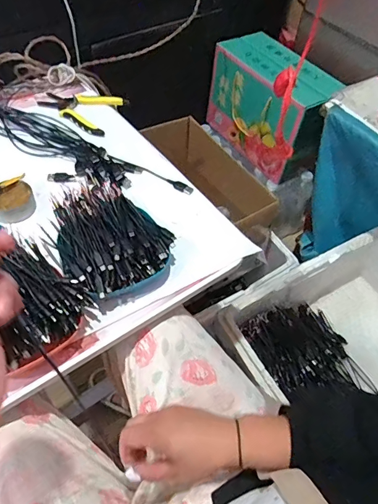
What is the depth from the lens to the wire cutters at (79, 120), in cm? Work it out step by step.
Edges: (37, 100), (125, 105)
Real size across the view ~ 16.9 cm
Size in pixels = sqrt((125 - 37)**2 + (105 - 100)**2) = 88 px
Focal length ~ 410 px
Distance from the camera = focal length * real size / size in pixels = 410 * 16.9 / 88 = 78.7 cm
